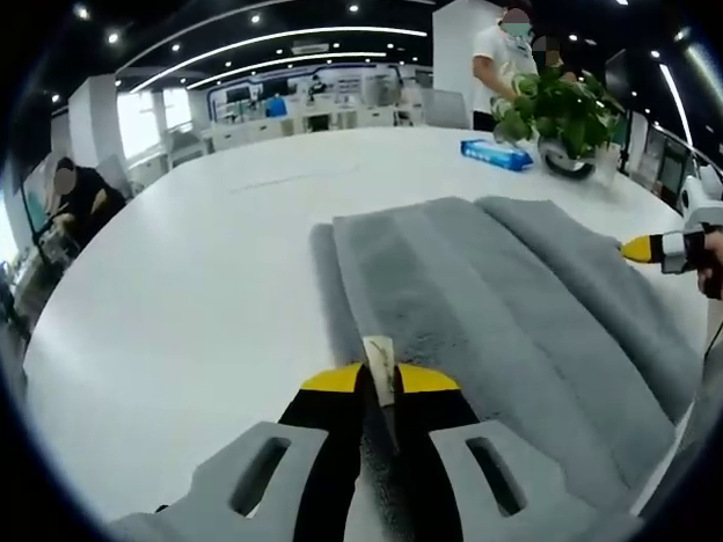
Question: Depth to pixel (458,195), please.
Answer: 31.6 cm

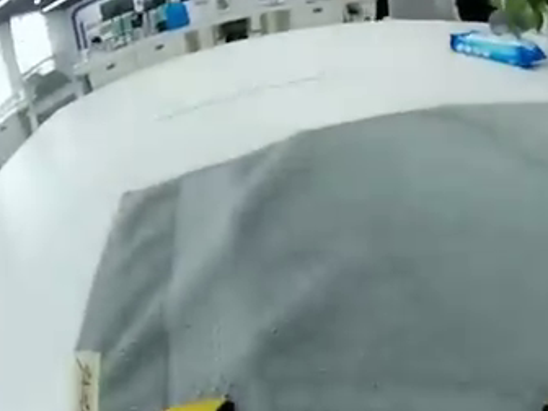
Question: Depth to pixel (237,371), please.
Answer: 13.2 cm

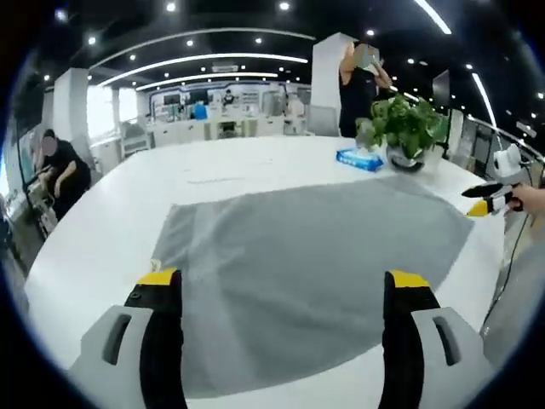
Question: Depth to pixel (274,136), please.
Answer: 104.8 cm

